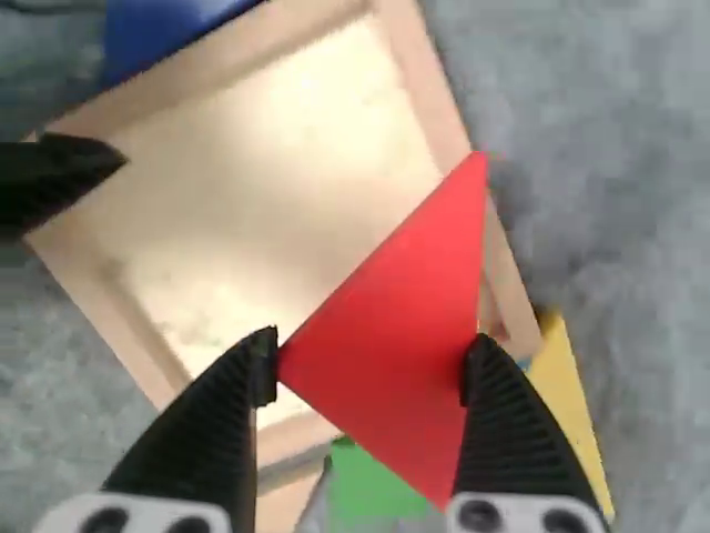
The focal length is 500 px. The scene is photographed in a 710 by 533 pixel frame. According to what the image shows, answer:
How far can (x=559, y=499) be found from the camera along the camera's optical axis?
0.244 feet

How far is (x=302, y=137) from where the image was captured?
0.476ft

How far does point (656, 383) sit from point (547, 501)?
140 mm

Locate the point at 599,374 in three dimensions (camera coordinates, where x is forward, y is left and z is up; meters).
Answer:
(0.181, -0.090, -0.041)

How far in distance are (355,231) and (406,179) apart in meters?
0.022

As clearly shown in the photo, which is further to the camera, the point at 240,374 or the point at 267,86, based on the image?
the point at 267,86

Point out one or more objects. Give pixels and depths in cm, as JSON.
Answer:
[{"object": "red triangle", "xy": [399, 366], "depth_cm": 12.5}]

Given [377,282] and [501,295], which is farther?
[501,295]

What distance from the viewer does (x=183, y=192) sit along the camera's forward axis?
5.87 inches

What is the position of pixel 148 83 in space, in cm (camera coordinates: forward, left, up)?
(13.8, 5.5, 4.8)

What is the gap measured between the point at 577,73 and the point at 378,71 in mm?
56

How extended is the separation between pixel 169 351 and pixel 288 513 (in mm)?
81

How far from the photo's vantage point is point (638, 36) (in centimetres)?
14.1

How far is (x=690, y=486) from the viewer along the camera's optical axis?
21.0 centimetres

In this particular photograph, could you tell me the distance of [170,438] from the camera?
0.088 meters

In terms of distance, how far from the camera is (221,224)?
15.3cm

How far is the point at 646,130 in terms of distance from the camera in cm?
15.0

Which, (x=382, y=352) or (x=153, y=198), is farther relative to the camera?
(x=153, y=198)
